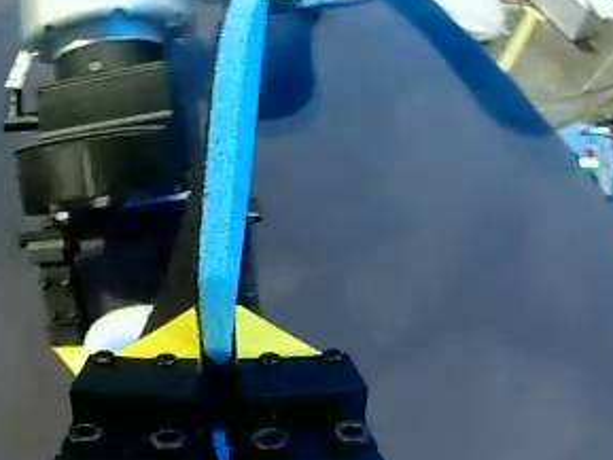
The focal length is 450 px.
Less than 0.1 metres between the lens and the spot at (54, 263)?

No

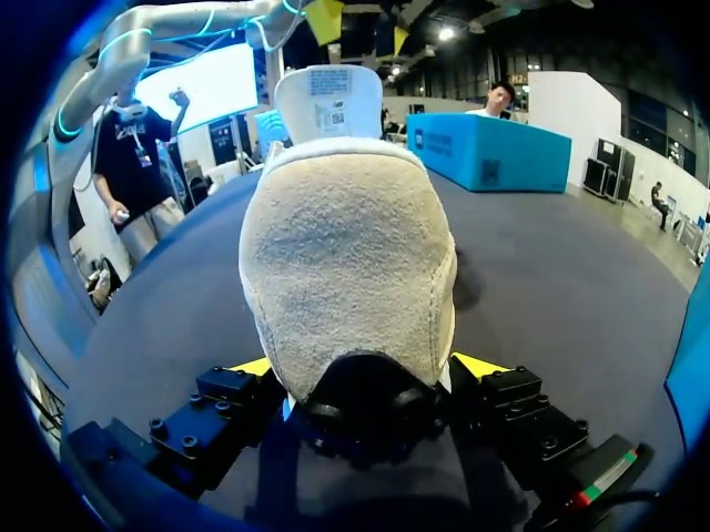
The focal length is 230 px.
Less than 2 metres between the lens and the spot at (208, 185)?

No

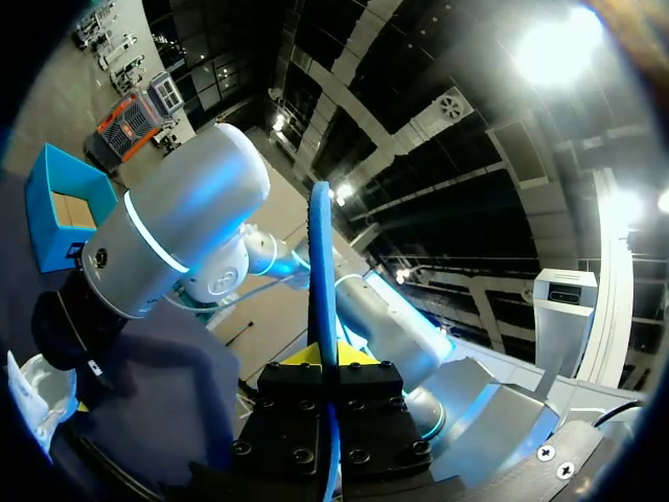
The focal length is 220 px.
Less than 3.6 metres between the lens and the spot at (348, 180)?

No

